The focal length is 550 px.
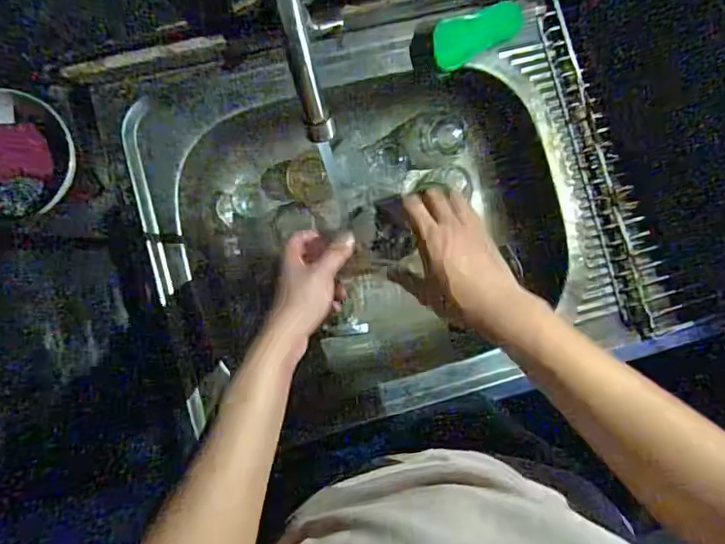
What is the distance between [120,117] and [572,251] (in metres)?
0.57

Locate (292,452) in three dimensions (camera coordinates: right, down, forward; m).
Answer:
(-0.082, 0.214, 0.679)

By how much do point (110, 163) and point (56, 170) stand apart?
0.180 feet

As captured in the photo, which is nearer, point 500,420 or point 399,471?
point 399,471

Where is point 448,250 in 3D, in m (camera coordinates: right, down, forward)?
(0.077, -0.020, 0.486)

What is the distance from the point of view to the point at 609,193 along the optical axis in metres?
0.66

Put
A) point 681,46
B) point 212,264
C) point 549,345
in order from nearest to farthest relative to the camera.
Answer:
point 549,345 < point 681,46 < point 212,264

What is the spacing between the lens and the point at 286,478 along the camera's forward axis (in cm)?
66.8

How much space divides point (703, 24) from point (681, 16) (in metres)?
0.03

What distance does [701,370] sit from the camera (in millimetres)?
676

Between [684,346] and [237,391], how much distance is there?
562 mm

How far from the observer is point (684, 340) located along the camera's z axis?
26.15 inches

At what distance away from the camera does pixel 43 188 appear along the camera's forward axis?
0.63m

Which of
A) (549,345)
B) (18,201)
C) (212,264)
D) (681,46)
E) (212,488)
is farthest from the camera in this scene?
(212,264)

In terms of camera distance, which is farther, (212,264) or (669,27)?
(212,264)

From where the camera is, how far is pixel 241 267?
0.79 m

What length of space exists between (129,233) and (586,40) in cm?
60.7

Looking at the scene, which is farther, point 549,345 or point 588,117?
point 588,117

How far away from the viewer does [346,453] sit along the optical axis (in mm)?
680

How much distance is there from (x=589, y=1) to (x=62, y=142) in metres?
0.63

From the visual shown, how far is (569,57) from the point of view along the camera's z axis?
2.153 feet

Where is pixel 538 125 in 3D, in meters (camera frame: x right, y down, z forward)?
(0.226, -0.188, 0.682)

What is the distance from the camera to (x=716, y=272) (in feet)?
2.02
